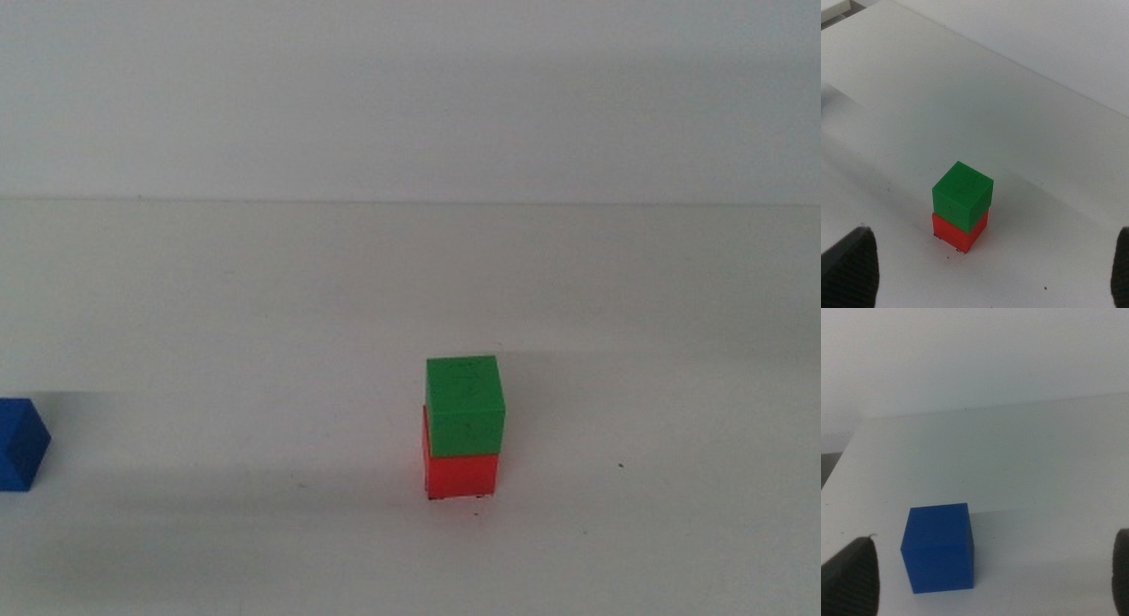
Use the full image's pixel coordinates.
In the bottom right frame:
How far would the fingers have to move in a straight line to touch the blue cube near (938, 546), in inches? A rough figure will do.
7 in.

